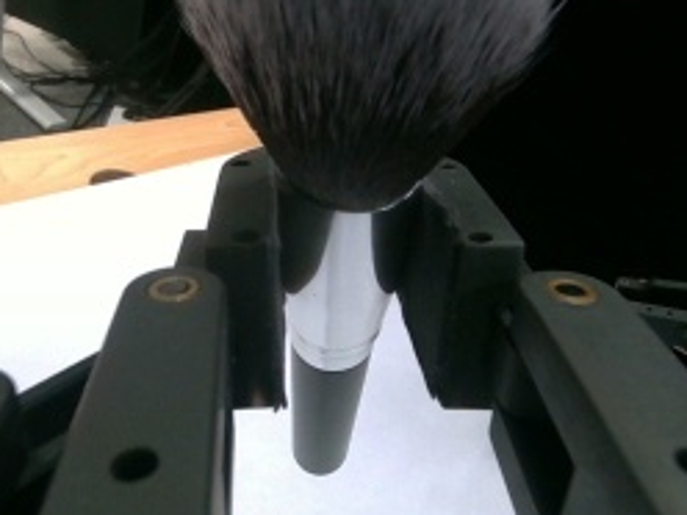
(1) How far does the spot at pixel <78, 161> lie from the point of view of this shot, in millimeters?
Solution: About 484 mm
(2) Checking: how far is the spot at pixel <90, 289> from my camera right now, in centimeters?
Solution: About 34.9 cm
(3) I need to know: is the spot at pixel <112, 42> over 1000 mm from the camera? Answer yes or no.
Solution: Yes
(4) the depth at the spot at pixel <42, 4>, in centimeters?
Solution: About 177.5 cm
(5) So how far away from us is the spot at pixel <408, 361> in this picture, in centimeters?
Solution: About 41.7 cm
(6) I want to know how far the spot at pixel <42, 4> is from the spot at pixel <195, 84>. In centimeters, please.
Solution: About 62.2 cm
